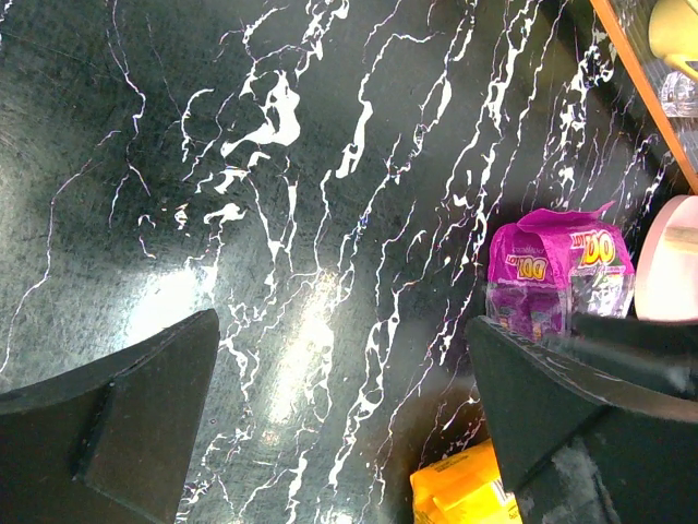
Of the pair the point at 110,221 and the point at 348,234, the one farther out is the point at 348,234.
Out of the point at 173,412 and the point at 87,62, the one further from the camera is the point at 87,62.
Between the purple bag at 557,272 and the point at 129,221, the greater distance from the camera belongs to the purple bag at 557,272.
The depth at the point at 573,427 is 8.4 centimeters.
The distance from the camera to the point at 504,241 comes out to 35.5 centimeters.
